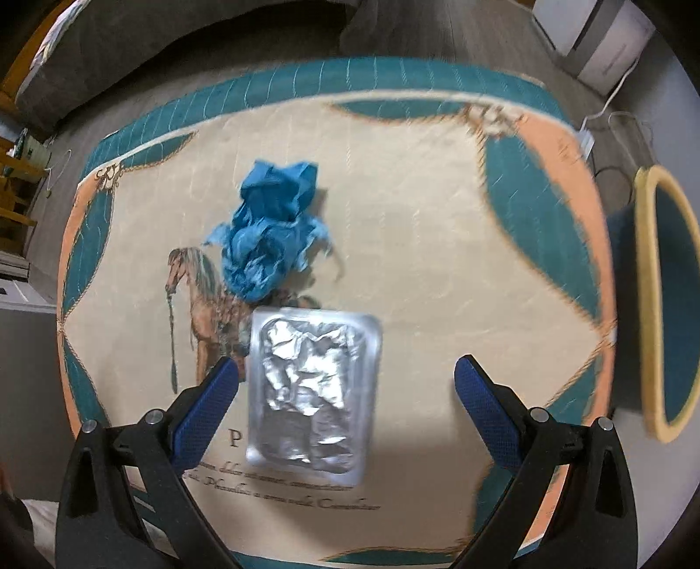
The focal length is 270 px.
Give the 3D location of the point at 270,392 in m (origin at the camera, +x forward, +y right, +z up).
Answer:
(0.133, -0.041, -0.057)

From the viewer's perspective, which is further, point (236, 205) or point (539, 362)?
point (236, 205)

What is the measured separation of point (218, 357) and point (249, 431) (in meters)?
0.048

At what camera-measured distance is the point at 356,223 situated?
0.476 feet

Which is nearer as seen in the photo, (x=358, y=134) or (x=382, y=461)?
(x=382, y=461)

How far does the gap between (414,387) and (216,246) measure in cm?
14.3

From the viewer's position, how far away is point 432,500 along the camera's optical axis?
0.118m

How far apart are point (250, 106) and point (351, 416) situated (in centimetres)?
21.1

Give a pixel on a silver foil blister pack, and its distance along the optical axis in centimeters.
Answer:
(313, 390), 12.7 centimeters

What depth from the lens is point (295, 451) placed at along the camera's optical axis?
126 millimetres

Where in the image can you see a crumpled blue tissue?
(269, 234)

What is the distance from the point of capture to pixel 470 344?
0.130 m

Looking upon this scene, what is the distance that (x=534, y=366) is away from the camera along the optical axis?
12.0cm

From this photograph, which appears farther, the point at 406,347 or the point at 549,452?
the point at 406,347

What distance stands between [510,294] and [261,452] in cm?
16.7

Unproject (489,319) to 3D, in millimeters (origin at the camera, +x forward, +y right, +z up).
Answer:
(130, 77, -18)

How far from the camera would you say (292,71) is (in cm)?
15.1

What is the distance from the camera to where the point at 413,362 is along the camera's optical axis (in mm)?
133

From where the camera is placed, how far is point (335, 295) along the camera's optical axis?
14.3 centimetres
